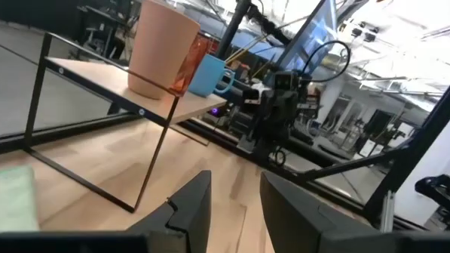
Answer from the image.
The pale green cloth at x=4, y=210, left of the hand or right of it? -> left
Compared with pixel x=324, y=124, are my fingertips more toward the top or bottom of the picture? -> bottom
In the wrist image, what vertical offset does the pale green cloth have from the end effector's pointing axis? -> 86 mm down
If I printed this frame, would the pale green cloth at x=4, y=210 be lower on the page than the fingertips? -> yes
